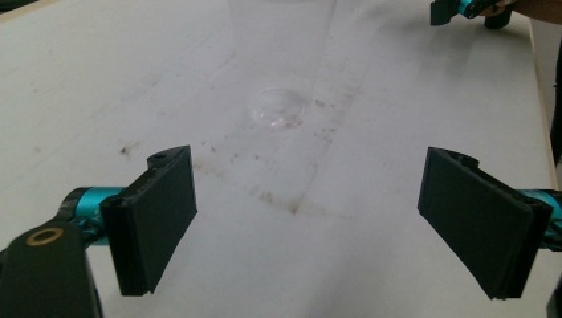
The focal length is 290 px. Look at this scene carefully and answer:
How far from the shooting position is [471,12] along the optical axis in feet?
0.815

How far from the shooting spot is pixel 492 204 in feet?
0.237

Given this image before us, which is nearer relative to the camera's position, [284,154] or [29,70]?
[284,154]

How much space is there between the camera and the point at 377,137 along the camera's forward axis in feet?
0.692

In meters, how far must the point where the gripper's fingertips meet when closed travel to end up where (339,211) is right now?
0.065

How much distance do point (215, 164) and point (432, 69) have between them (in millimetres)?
228

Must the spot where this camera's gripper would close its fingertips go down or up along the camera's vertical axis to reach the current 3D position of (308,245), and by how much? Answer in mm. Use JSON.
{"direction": "down", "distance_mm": 39}

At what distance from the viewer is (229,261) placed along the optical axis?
0.483ft

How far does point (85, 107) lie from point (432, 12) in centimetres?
30.1

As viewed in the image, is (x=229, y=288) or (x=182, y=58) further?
(x=182, y=58)

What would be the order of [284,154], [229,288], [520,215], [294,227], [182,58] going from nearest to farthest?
[520,215] → [229,288] → [294,227] → [284,154] → [182,58]

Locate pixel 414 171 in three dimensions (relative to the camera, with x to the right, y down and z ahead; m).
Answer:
(0.089, 0.008, 0.191)

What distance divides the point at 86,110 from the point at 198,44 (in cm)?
12.4

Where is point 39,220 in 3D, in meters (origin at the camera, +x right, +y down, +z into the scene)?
(-0.134, 0.034, 0.157)

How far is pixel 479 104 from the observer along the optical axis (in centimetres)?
24.4

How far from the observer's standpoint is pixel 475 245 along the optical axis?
7.8 cm

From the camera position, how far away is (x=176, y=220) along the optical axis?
0.089 meters

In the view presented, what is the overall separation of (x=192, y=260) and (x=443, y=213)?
11.7 centimetres

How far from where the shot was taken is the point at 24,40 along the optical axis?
280mm

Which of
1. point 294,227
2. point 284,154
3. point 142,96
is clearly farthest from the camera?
point 142,96

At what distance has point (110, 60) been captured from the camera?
10.36 inches

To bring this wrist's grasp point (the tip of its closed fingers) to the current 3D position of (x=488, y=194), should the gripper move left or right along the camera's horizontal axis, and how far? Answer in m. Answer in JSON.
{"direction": "right", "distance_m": 0.044}

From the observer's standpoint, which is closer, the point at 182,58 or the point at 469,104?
the point at 469,104

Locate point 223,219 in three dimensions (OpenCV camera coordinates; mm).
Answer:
(-33, 34, 163)

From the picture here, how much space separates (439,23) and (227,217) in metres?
0.252

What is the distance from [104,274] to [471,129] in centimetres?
25.9

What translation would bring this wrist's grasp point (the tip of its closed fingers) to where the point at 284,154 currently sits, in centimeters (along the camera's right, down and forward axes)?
(-0.7, -1.1, 8.3)
